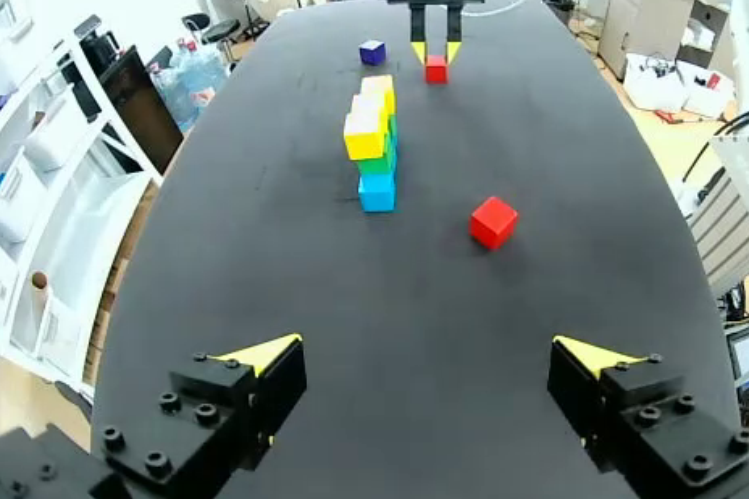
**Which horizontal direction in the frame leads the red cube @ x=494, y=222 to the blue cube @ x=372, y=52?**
Left.

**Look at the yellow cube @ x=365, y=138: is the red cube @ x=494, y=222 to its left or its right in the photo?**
Right.

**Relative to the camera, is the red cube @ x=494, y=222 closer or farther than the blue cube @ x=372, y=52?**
Closer.

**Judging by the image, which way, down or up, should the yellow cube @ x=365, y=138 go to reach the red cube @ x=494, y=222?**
Down.

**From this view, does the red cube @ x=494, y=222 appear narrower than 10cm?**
Yes.

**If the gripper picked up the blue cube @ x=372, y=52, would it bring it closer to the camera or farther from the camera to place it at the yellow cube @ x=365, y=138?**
Closer.

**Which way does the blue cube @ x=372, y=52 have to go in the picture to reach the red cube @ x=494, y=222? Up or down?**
Down.

